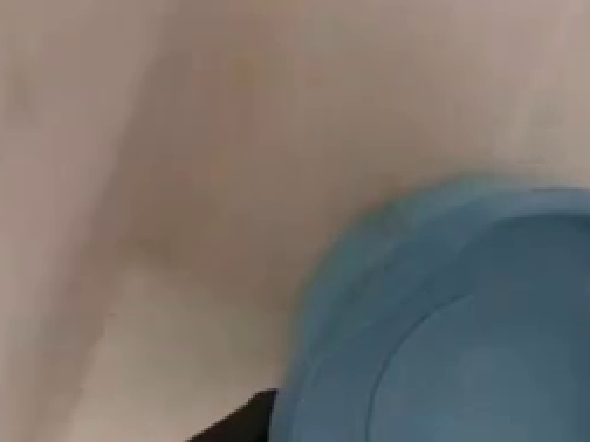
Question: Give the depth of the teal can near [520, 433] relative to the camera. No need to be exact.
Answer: 4 inches

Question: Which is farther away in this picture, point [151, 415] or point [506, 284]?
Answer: point [151, 415]

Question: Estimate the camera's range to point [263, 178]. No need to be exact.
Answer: 4 inches

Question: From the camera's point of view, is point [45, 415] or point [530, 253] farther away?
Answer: point [45, 415]

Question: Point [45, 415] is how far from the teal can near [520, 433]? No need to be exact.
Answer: 3 inches

